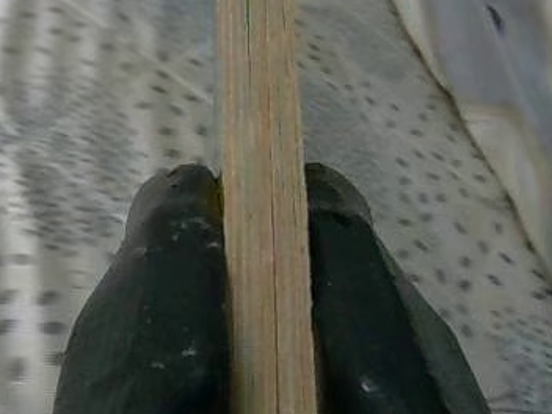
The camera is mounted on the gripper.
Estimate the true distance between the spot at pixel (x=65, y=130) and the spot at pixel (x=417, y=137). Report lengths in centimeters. 22.0
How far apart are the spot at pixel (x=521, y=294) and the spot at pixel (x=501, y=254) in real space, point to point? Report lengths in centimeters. 2.5
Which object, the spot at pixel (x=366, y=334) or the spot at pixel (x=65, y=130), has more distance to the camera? spot at pixel (x=65, y=130)
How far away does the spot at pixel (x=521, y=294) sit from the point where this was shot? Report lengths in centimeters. 34.4
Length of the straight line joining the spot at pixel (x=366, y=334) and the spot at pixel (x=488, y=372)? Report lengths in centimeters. 25.6
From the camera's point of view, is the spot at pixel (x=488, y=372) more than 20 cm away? Yes
